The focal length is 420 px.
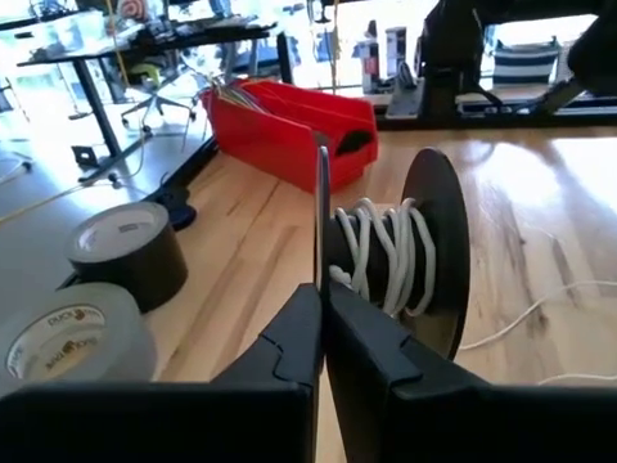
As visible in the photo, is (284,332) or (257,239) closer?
(284,332)

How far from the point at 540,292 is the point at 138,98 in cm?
354.7

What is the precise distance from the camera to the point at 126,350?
12.19 inches

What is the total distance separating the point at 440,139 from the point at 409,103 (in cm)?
11.1

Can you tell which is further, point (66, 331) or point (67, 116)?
point (67, 116)

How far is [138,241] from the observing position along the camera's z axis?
1.291 ft

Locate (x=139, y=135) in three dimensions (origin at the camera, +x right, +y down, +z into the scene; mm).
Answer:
(-1346, -760, 3200)

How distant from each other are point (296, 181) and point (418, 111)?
10.36 inches

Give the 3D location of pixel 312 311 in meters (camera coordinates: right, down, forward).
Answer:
(0.001, 0.016, 0.085)

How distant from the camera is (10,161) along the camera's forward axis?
317.0 cm

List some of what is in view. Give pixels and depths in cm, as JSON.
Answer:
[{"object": "black spool", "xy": [414, 252], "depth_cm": 13.8}]

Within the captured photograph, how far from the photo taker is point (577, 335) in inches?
13.47

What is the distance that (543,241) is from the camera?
1.449 ft

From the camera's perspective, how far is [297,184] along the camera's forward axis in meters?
0.58

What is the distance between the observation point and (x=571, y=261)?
413mm

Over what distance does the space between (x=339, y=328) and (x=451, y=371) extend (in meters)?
0.02

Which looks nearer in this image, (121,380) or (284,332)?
(284,332)

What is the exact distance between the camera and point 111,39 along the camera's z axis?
2.27m
